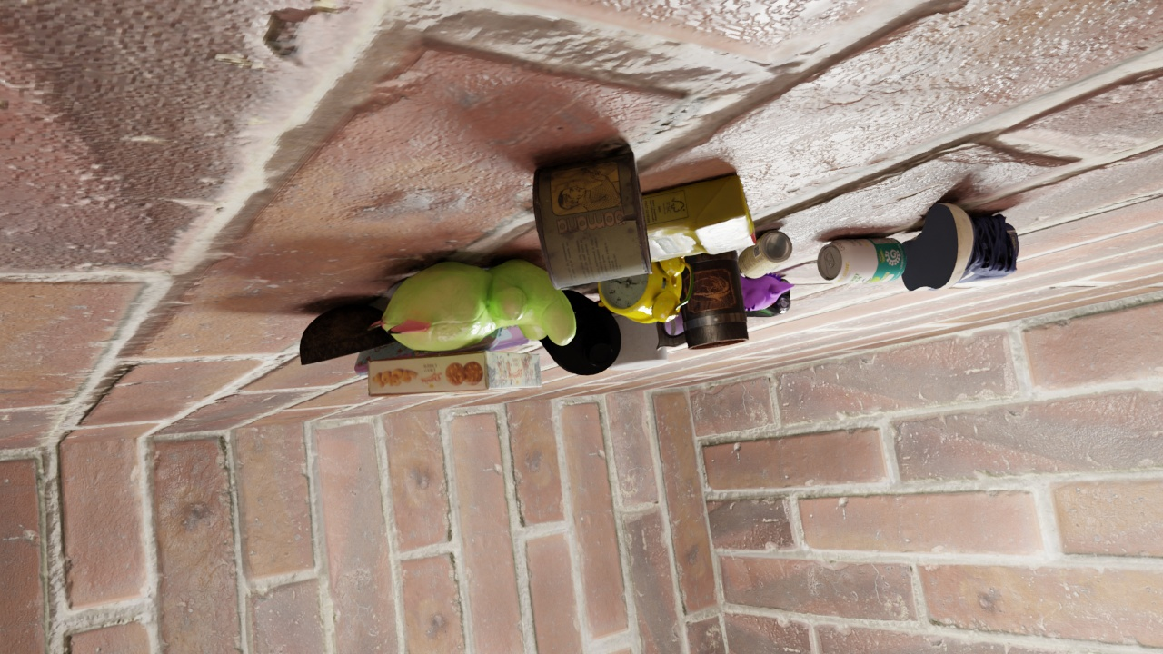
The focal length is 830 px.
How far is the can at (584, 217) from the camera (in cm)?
61.3
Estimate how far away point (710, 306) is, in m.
0.976
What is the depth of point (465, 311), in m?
0.818
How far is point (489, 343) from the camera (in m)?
1.022
